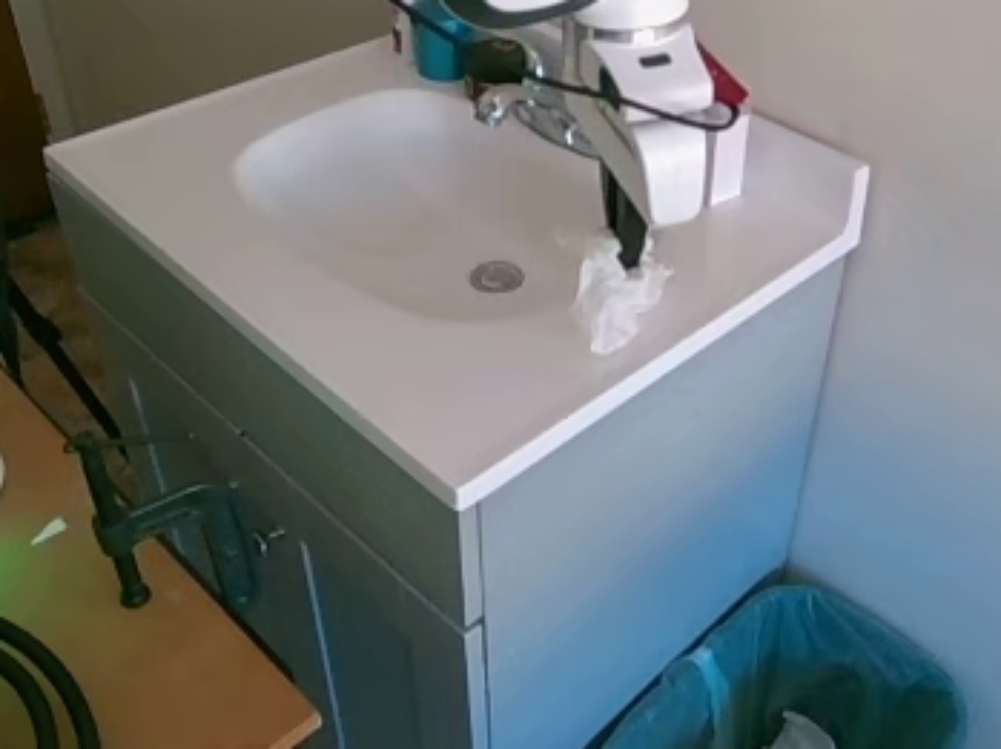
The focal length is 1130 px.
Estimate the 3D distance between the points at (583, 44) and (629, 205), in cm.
13.6
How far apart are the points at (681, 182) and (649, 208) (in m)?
0.03
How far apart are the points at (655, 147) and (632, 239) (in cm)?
14.4
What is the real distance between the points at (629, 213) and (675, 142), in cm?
11.8
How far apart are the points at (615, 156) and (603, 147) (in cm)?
2.5
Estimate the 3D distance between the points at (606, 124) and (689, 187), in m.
0.10
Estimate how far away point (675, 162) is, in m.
0.74
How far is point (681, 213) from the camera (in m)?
0.77
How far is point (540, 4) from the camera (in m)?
0.69
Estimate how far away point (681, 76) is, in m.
0.73
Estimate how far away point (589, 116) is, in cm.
85.2
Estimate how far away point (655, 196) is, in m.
0.75
